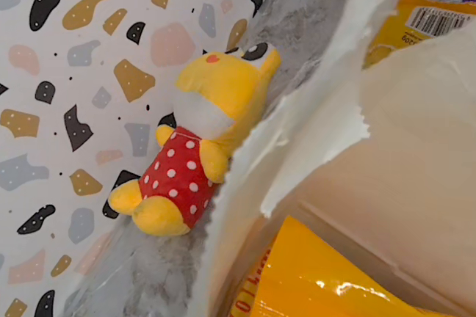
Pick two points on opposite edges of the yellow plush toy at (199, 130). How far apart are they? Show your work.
Real size ~ 18.5 cm
Opposite edges: (143, 230), (245, 52)
Size in the image = sqrt((245 - 143)**2 + (230 - 52)**2) = 205 px
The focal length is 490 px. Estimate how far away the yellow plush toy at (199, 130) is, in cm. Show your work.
Depth = focal length * real size / size in the image = 490 * 18.5 / 205 = 44.2 cm
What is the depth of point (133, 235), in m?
0.540
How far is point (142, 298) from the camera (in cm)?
48.4
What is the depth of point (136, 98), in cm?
58.1
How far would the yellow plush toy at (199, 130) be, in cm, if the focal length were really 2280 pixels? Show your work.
Depth = focal length * real size / size in the image = 2280 * 18.5 / 205 = 205.8 cm
